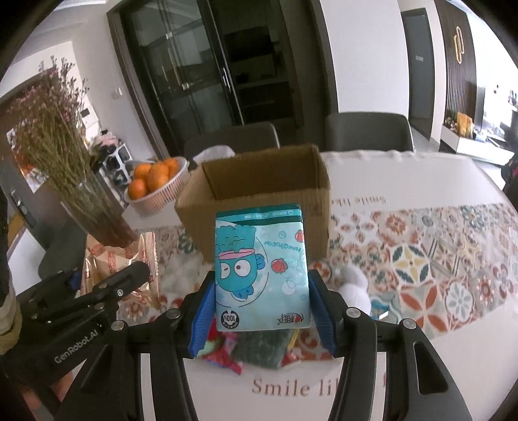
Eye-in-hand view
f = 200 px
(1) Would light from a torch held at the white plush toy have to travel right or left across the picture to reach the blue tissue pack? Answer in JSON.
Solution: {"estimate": "left"}
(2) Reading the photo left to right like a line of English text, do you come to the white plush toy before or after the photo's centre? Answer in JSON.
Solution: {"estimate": "after"}
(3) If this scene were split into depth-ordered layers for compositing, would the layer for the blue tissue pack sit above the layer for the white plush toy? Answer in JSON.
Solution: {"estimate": "yes"}
